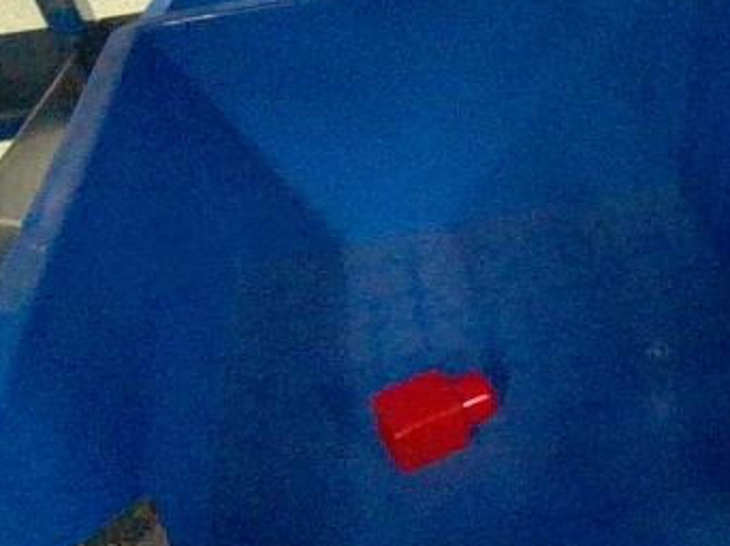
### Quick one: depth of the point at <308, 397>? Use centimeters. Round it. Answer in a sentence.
The camera is 48 centimetres from the point at <308, 397>.

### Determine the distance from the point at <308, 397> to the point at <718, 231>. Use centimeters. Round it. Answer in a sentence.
It comes to 27 centimetres.

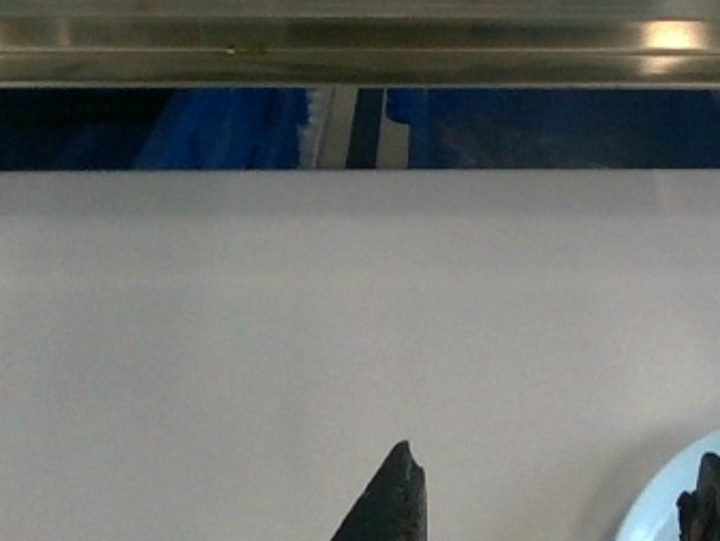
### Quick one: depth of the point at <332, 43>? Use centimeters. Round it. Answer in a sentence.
The camera is 35 centimetres from the point at <332, 43>.

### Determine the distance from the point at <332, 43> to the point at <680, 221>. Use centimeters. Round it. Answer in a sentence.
It comes to 20 centimetres.

